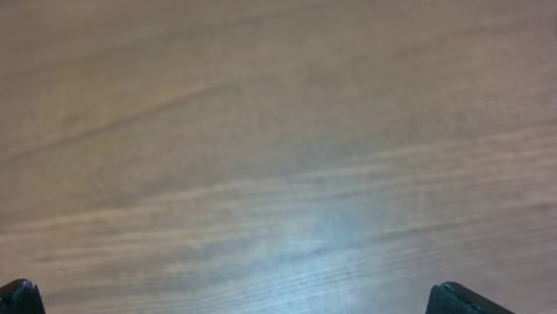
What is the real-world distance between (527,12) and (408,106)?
0.543 ft

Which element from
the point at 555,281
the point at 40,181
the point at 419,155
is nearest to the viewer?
the point at 555,281

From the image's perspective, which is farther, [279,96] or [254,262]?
[279,96]

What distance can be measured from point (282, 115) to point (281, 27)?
121 millimetres

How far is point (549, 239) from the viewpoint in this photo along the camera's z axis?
328mm

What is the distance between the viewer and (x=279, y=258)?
341 mm

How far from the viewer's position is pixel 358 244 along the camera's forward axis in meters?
0.340

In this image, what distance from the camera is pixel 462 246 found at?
1.089 ft

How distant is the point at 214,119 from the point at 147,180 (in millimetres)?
91

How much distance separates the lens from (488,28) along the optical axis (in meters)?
0.432

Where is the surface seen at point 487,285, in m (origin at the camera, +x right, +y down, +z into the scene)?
(0.150, 0.093, 0.316)

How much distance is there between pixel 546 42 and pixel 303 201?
0.912 ft

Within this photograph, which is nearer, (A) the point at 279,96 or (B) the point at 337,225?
(B) the point at 337,225

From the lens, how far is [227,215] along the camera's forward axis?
364 millimetres

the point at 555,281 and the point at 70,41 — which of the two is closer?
the point at 555,281

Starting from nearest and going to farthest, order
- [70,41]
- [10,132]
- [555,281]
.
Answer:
[555,281] → [10,132] → [70,41]

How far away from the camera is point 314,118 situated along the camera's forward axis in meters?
0.404

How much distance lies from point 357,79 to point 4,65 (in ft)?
1.450

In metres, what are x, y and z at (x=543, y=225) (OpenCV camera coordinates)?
(0.198, 0.051, 0.334)

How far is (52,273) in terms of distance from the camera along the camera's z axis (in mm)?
353

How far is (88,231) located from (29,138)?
149 mm

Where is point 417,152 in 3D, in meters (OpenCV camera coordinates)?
(0.119, -0.004, 0.374)

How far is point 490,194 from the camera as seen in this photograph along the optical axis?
0.349 metres
